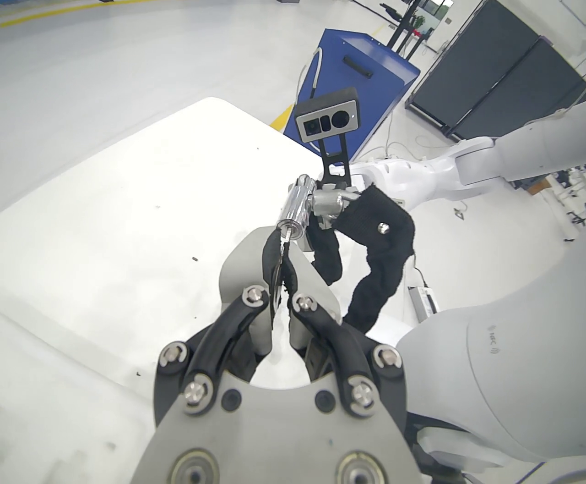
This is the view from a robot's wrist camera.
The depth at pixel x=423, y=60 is 348.9 centimetres.
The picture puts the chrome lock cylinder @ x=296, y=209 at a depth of 13.8 centimetres.
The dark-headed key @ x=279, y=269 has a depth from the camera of 11.8 centimetres.
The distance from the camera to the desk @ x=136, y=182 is 43.6 centimetres.
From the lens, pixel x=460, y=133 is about 329.4 centimetres away.
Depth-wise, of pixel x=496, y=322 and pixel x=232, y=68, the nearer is pixel x=496, y=322.
